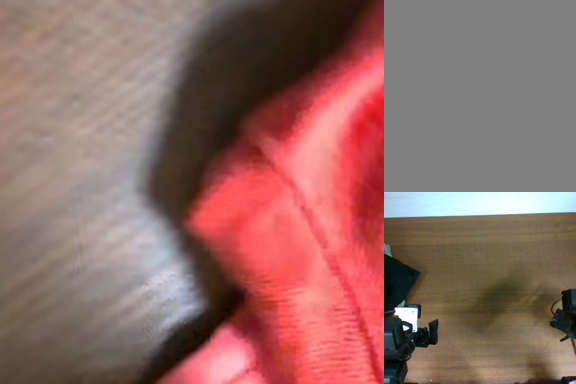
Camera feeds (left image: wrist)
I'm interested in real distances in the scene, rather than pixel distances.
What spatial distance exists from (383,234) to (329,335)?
20 millimetres

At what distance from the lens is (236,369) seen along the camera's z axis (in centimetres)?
12.8

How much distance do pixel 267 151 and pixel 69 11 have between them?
0.041 meters

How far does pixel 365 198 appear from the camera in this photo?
0.130 metres

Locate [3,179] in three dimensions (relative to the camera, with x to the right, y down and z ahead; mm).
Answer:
(-32, -2, 115)

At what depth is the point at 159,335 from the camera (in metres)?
0.126

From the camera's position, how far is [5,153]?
4.51 inches

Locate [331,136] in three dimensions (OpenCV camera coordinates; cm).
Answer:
(2.3, -0.9, 12.6)

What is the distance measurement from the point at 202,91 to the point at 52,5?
3.0cm

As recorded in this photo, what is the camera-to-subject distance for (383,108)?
0.433 feet

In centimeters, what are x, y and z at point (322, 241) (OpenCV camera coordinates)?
(2.2, 0.9, 12.7)

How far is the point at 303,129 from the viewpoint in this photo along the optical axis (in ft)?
0.402

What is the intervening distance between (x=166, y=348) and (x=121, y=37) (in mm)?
56

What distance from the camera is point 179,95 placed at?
125 millimetres

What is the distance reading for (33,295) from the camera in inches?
4.62

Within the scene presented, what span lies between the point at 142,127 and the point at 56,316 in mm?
36

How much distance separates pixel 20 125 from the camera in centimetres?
11.5

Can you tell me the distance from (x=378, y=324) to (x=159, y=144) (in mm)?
50
